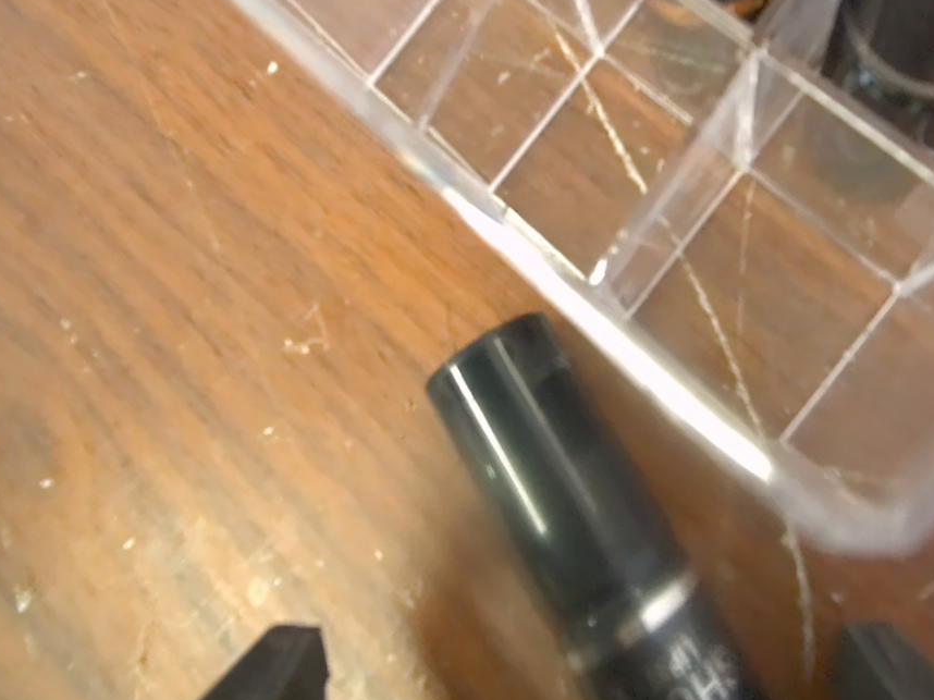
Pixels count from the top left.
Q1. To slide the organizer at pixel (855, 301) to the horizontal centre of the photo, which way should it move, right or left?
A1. Left

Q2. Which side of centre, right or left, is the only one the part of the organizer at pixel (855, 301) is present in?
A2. Right

